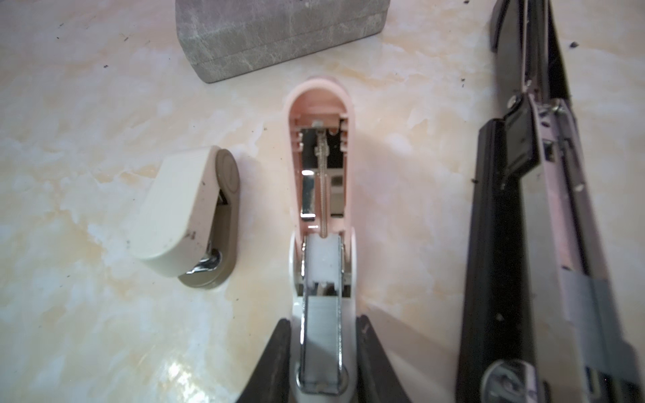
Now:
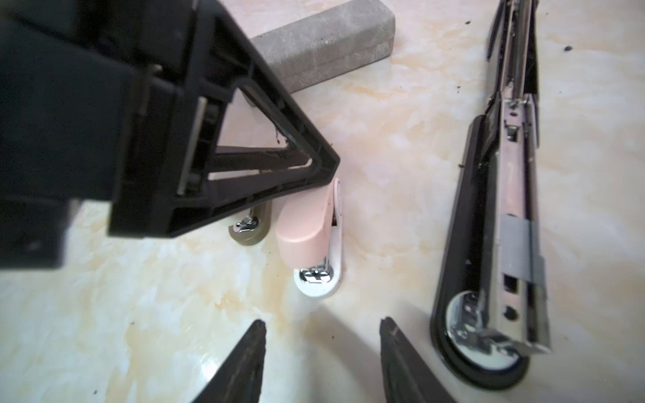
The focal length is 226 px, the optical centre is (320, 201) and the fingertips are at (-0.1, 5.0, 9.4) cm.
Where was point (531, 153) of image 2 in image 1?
[578, 180]
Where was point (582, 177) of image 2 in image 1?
[604, 198]
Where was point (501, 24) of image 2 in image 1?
[511, 9]
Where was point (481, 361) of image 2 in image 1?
out of view
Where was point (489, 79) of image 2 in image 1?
[502, 74]
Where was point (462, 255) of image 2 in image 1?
[491, 307]
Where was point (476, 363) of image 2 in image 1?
out of view
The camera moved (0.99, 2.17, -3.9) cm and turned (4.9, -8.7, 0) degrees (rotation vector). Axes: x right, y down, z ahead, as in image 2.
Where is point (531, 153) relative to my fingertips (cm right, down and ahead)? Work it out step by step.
Same point in image 1: (578, 180)
Lens distortion: small
With the camera's turn undone = (578, 180) rotated by (-4.9, 8.7, 0) degrees = (673, 197)
Shift in x = 673 − 531 = 142 px
Pixels from centre = 673 − 320 = 353 px
Depth = (focal length × move right − pixels from centre × move ahead) ÷ shift = (226 × 0.99 − 353 × (-3.9)) ÷ 142 = (223.74 − (-1376.7)) ÷ 142 = 1600.44 ÷ 142 = 11.3 cm
Right of the camera = (x − centre x) × depth ÷ focal length = (531 − 320) × 11.3 ÷ 226 = 10.6 cm
Down from the camera = (y − centre y) × depth ÷ focal length = (153 − 201) × 11.3 ÷ 226 = -2.4 cm
Offset = (right, down, depth) − fingertips = (10.6, -2.4, 11.3) − (-0.1, 5.0, 9.4) = (10.7, -7.4, 1.9) cm
Between the fingers? no
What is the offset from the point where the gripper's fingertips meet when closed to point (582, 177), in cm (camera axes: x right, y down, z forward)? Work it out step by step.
Same point in image 1: (604, 198)
Lens distortion: small
With the camera's turn undone = (604, 198) rotated by (-4.9, 8.7, 0) degrees = (716, 219)
Shift in x = 716 − 582 = 134 px
Pixels from centre = 716 − 320 = 396 px
Depth = (focal length × move right − pixels from centre × move ahead) ÷ shift = (226 × 0.99 − 396 × (-3.9)) ÷ 134 = (223.74 − (-1544.4)) ÷ 134 = 1768.14 ÷ 134 = 13.2 cm
Right of the camera = (x − centre x) × depth ÷ focal length = (582 − 320) × 13.2 ÷ 226 = 15.3 cm
Down from the camera = (y − centre y) × depth ÷ focal length = (177 − 201) × 13.2 ÷ 226 = -1.4 cm
Offset = (right, down, depth) − fingertips = (15.3, -1.4, 13.2) − (-0.1, 5.0, 9.4) = (15.4, -6.4, 3.8) cm
Between the fingers? no
